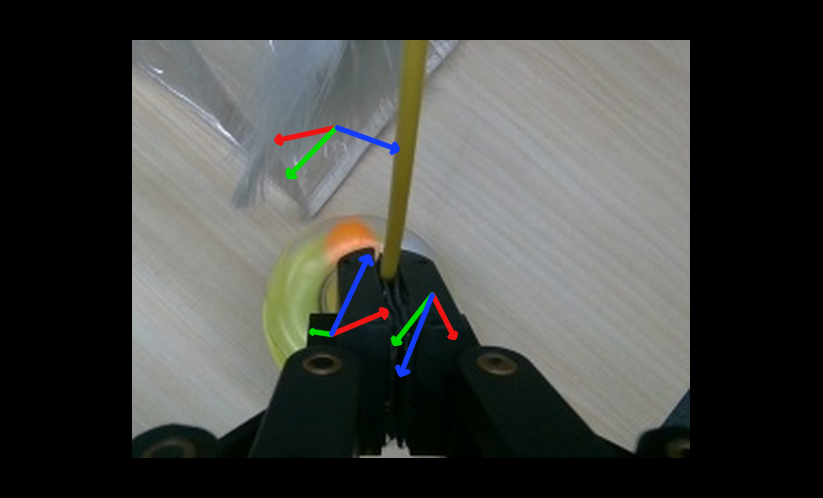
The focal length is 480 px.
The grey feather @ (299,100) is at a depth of 301 millimeters.
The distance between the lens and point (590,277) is 319 millimeters.
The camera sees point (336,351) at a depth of 76 millimeters.
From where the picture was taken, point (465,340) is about 82 millimeters away.
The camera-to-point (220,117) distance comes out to 292 millimeters.
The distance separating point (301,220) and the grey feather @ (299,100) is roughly 79 millimeters.
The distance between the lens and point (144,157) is 281 millimeters.
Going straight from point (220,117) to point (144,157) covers 55 millimeters.
